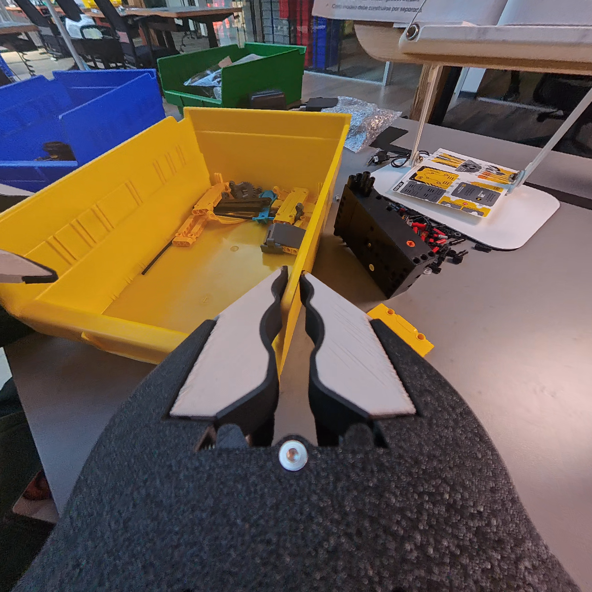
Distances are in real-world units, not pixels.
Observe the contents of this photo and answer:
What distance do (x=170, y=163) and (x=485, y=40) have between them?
328 mm

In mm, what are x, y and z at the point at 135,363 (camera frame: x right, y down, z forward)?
(-134, 56, 207)

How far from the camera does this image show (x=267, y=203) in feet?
1.07

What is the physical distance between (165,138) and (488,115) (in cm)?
352.1

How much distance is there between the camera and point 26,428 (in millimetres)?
192

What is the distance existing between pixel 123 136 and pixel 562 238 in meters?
0.64

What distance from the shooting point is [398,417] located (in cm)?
6.4

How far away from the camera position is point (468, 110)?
8.715ft

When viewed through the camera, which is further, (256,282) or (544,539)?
(256,282)

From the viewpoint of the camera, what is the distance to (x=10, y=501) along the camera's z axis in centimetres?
15.5

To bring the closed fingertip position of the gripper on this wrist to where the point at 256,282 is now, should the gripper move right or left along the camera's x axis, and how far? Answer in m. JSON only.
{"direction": "left", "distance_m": 0.041}

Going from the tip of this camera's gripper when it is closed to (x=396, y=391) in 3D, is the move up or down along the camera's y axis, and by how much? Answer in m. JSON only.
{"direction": "down", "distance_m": 0.041}

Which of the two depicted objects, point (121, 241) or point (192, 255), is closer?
point (121, 241)

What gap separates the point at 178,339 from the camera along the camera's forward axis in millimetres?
151

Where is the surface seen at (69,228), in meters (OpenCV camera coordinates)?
(-0.185, -0.055, 0.203)

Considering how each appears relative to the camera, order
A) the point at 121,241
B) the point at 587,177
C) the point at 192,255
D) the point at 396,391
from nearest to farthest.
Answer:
1. the point at 396,391
2. the point at 121,241
3. the point at 192,255
4. the point at 587,177

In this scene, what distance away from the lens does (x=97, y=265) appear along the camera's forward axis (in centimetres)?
22.7

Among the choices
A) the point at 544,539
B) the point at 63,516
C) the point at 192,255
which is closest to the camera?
the point at 63,516

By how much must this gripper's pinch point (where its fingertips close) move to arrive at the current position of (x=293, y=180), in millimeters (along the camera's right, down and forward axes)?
(-4, -145, 189)

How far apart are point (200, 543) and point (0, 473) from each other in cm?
23.1

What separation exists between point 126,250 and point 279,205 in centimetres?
18.3

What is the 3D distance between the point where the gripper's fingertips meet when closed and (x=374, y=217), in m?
0.11

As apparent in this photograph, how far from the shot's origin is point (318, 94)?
3.19 metres

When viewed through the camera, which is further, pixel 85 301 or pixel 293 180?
pixel 293 180

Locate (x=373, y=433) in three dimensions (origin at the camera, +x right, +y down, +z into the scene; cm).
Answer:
(1.9, 3.4, 6.1)

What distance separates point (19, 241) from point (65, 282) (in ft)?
0.13

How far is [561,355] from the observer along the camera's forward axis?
0.20 metres
